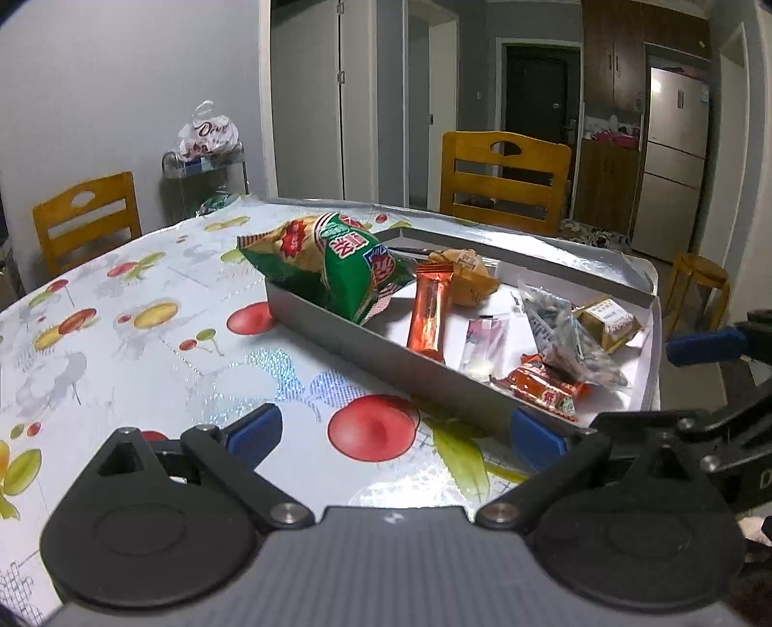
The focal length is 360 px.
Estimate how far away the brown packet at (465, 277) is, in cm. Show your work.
True size ≈ 5.5 cm
Endpoints: (446, 251), (483, 301)
Size in pixels = √((483 − 446)² + (301 − 251)²) = 62 px
Distance from the camera = focal length × true size / size in pixels = 360 × 5.5 / 62 = 31.9 cm
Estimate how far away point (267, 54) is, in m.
1.358
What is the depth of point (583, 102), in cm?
260.5
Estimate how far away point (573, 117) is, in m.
2.941
